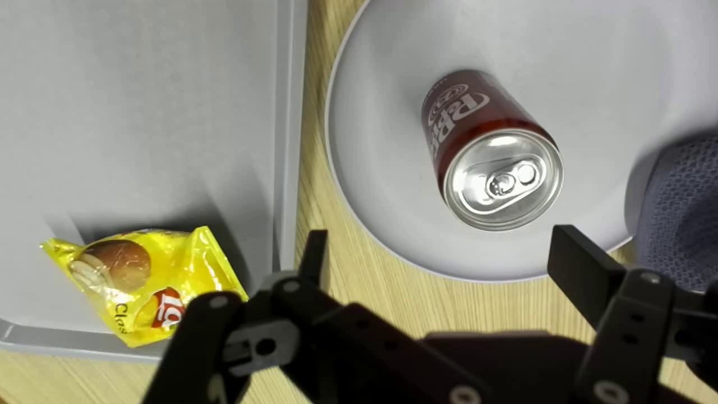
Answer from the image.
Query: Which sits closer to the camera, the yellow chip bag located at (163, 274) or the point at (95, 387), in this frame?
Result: The yellow chip bag located at (163, 274) is nearer.
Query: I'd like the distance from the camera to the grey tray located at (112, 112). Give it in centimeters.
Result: Roughly 27.9 centimeters from the viewpoint.
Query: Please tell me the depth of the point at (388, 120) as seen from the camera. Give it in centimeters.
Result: Roughly 28.2 centimeters.
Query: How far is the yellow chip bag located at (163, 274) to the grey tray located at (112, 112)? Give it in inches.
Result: ~4.8 inches
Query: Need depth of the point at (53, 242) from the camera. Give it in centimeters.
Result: Somewhere near 30.9 centimeters.
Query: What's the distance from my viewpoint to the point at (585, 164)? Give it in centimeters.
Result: Somewhere near 30.0 centimeters.
